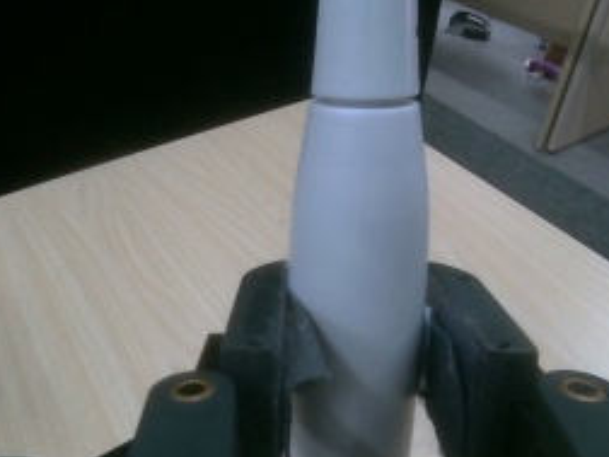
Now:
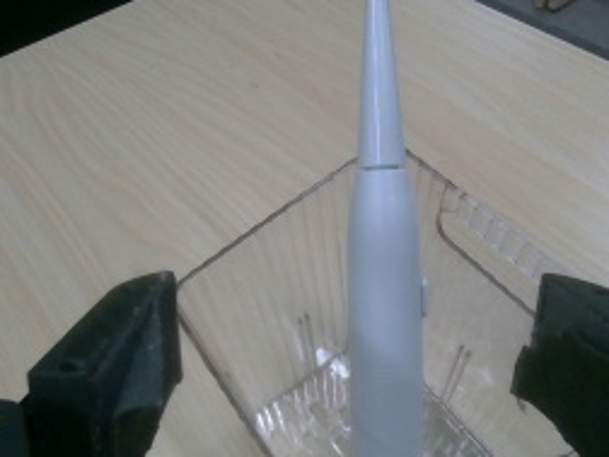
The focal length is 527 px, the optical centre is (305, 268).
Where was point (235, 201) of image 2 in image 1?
hidden
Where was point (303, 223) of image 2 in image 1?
hidden
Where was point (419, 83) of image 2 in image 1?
hidden
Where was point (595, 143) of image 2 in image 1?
[548, 304]
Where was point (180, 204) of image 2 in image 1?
[213, 315]
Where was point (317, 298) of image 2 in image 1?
hidden
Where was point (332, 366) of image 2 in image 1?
out of view
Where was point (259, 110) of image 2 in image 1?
[284, 243]
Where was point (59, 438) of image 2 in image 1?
on the gripper
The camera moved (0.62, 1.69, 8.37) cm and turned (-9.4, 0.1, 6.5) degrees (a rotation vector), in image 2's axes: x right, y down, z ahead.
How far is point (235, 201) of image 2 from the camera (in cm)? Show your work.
Match in image 1: hidden, so can't triangulate
Depth by eye ≈ 32.6 cm
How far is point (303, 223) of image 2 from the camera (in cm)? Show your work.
Match in image 1: hidden, so can't triangulate
Depth by eye ≈ 17.7 cm
